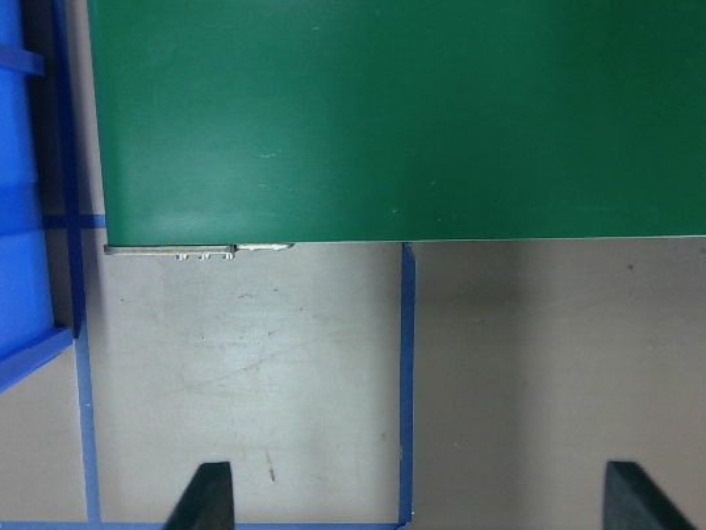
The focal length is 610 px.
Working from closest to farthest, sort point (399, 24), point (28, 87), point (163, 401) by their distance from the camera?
point (399, 24) < point (28, 87) < point (163, 401)

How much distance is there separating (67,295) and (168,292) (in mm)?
74

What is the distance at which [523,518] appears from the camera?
0.471m

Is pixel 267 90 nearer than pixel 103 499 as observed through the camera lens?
Yes

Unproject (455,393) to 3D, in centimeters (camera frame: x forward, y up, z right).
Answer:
(45.6, -9.7, 7.7)

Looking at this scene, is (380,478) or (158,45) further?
(380,478)

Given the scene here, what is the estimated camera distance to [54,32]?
42.2 centimetres

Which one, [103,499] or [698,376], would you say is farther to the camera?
[103,499]

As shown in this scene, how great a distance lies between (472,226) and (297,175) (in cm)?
10.9

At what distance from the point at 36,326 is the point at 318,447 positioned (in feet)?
0.716

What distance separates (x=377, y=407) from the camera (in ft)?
1.509

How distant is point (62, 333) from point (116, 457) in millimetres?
106

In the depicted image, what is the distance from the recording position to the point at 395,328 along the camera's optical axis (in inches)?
17.69

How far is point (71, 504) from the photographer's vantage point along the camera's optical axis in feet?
1.581

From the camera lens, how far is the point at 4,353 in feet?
1.284

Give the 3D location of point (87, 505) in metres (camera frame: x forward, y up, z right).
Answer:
(0.482, -0.186, -0.205)

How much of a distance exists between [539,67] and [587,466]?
0.983 ft

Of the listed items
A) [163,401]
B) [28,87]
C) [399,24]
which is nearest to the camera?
[399,24]

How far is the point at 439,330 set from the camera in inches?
17.64

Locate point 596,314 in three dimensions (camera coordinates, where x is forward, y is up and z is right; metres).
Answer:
(0.442, -0.037, 0.179)

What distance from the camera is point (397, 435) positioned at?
0.463 m

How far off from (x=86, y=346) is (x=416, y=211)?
0.270 metres

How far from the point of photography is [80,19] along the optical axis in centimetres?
42.0
